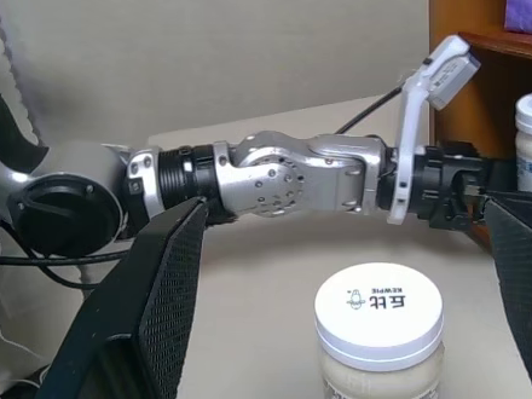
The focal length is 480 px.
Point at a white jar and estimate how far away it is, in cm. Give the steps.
Location: (379, 310)
Edge pixels: (321, 343), (441, 343)
Size in the image = 441 − 321 = 120 px
Physical size ≈ 5.3 cm
Depth = focal length × physical size / size in the image = 480 × 5.3 / 120 = 21.2 cm
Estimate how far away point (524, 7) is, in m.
0.341
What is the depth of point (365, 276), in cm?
23.7
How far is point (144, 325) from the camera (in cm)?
7.0
